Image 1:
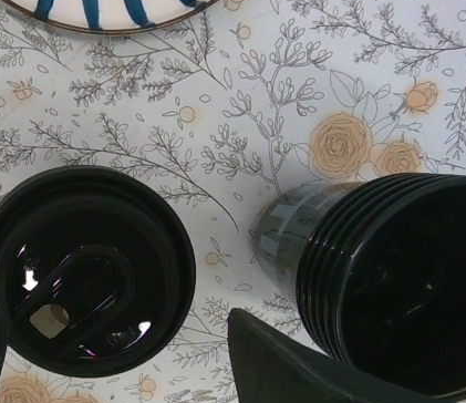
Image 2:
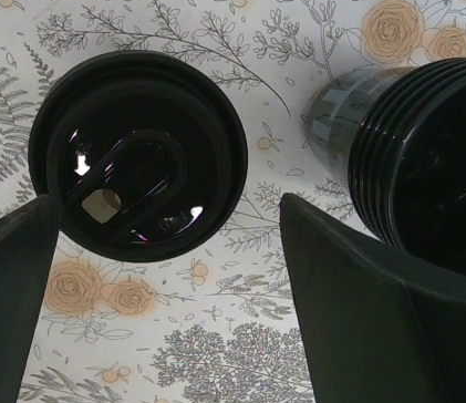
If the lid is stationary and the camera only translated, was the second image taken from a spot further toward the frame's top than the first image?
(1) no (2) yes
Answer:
1
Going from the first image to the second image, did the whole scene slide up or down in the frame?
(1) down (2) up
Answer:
2
